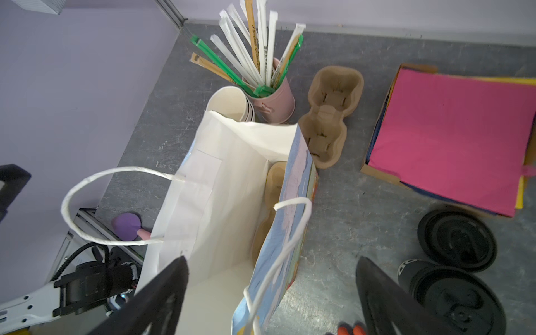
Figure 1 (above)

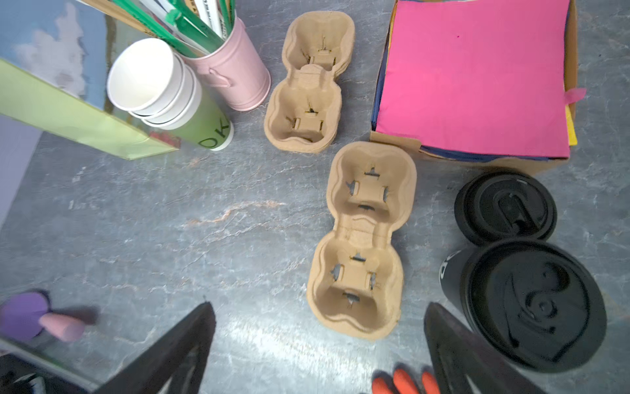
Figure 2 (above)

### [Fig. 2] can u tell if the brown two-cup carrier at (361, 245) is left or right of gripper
Right.

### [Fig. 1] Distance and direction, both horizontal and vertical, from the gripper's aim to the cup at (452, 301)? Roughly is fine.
Right by 8 inches; down by 6 inches.

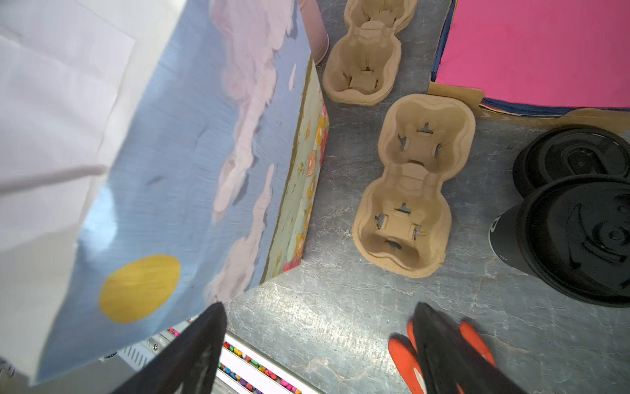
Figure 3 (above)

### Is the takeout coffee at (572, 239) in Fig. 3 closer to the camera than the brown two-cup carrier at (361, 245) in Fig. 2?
Yes.

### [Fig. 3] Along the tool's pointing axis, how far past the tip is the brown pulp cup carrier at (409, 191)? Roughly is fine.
Approximately 7 inches.

